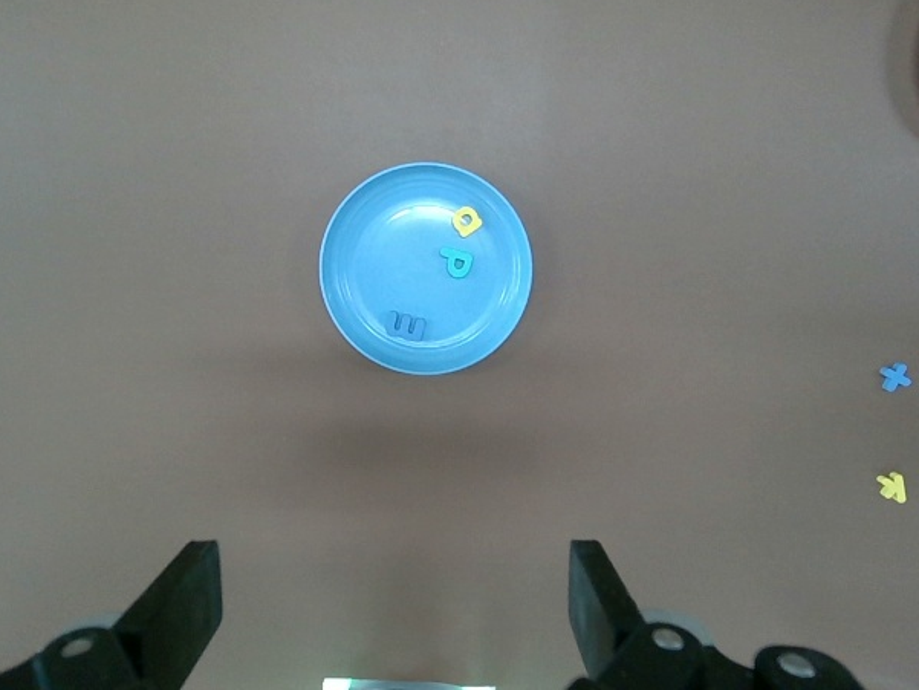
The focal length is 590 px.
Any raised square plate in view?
No
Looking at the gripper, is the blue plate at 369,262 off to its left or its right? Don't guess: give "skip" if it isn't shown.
Left
